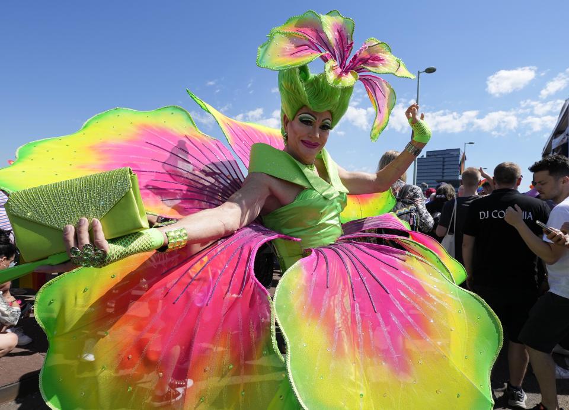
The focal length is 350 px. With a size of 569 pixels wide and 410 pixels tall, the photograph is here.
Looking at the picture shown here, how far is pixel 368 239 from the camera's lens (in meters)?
1.82

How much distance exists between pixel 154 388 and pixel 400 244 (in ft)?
3.71

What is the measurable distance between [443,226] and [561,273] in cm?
174

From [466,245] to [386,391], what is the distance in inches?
84.6

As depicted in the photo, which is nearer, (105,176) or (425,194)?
(105,176)

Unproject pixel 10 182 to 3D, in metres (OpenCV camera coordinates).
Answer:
(-0.93, -0.08, 1.19)

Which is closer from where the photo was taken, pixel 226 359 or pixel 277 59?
pixel 226 359

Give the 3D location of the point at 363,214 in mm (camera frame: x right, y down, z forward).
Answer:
(492, 58, 2199)

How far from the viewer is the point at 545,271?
8.69 ft

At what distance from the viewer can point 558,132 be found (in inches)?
585

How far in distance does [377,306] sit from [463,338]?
284mm

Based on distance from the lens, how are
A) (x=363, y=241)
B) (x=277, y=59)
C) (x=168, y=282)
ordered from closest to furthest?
(x=168, y=282), (x=277, y=59), (x=363, y=241)

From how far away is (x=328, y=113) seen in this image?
5.19ft

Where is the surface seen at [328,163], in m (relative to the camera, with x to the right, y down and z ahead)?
(0.23, -0.22, 1.84)

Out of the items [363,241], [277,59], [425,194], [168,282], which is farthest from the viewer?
[425,194]

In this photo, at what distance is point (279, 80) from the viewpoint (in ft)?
5.21

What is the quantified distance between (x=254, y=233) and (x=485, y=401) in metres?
0.90

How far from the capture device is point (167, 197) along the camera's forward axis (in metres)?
1.50

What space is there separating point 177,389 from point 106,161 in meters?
0.95

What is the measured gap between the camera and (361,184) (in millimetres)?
2062

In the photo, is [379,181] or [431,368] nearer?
[431,368]

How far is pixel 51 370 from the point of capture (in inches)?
41.3

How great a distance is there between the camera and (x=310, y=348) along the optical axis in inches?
38.8
